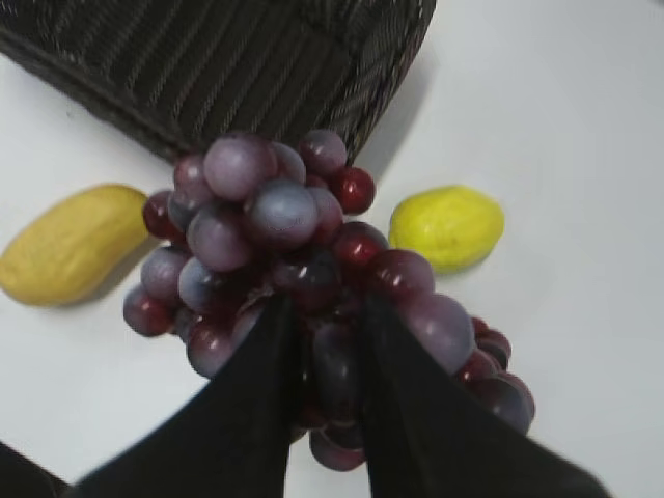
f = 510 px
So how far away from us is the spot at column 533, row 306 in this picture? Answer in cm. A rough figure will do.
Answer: roughly 42 centimetres
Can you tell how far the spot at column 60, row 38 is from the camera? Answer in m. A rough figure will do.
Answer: roughly 0.41 metres
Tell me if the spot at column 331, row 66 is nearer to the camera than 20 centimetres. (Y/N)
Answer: N
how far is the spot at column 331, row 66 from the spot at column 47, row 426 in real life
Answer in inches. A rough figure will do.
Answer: roughly 15 inches
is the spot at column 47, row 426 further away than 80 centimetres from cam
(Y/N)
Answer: N
